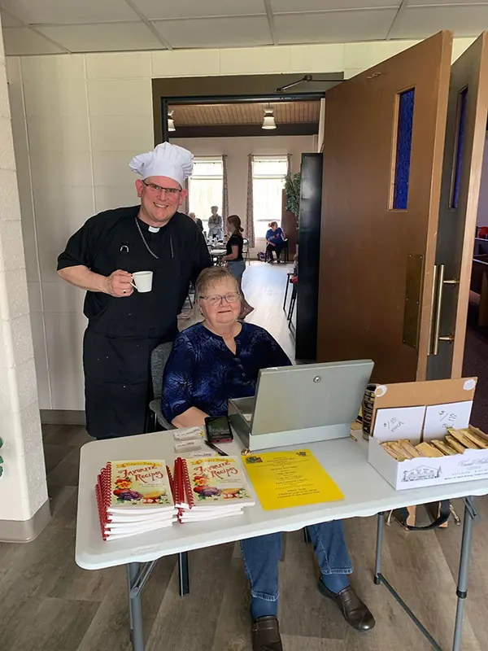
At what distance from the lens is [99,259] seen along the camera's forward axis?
2338 millimetres

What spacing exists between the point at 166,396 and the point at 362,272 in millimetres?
1247

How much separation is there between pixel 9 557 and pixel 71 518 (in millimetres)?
328

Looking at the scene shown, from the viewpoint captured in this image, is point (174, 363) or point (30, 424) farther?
point (30, 424)

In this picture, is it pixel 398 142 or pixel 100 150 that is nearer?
pixel 398 142

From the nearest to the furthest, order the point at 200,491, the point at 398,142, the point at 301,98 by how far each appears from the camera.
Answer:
the point at 200,491 < the point at 398,142 < the point at 301,98

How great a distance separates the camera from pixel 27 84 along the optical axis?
3.05 m

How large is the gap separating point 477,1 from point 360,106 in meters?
0.62

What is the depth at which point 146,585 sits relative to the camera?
2.03 metres

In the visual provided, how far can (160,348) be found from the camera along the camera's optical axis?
2.21 metres

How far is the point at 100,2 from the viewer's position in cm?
220

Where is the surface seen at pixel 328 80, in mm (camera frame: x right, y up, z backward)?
(475, 1371, -2885)

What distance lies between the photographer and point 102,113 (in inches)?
122

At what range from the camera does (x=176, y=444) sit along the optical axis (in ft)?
5.16

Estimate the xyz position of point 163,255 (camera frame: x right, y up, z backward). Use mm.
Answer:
(-368, 316, -2346)

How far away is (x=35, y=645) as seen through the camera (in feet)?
5.72

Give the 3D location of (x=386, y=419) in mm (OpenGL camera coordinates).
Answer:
(405, -267, -1466)

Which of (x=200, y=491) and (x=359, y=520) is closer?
(x=200, y=491)

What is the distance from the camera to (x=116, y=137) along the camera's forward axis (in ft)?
10.2

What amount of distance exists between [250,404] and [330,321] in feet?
4.61

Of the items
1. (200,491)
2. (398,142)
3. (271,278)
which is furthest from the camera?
(271,278)

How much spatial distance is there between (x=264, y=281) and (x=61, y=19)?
26.4ft

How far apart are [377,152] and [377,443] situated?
4.94ft
